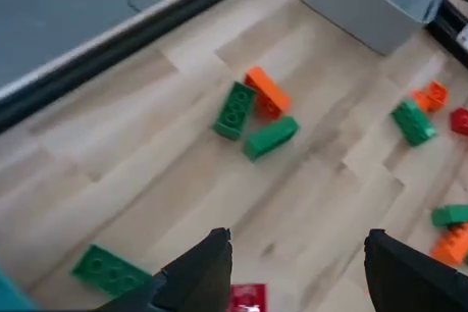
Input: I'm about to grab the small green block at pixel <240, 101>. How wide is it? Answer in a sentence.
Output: Width-wise, the small green block at pixel <240, 101> comes in at 1.2 in.
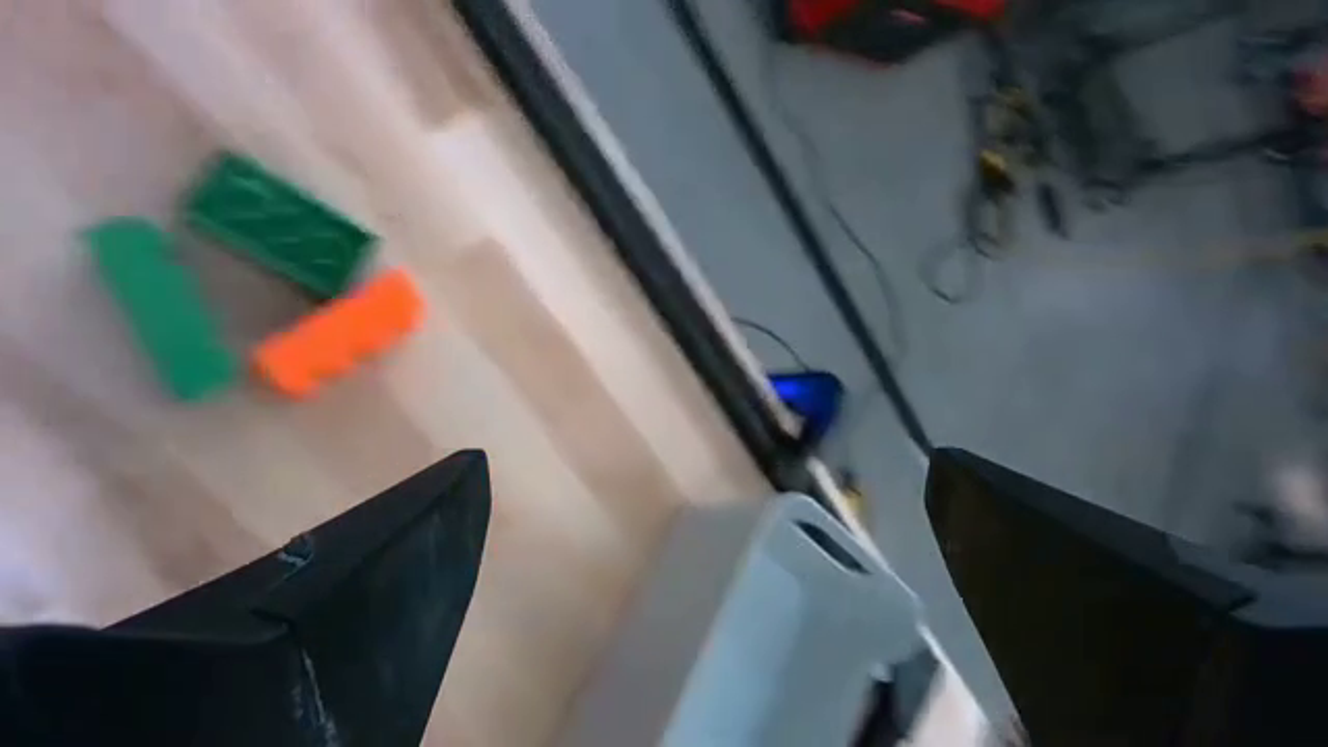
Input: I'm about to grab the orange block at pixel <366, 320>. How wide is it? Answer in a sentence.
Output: Width-wise, the orange block at pixel <366, 320> comes in at 1.0 in.
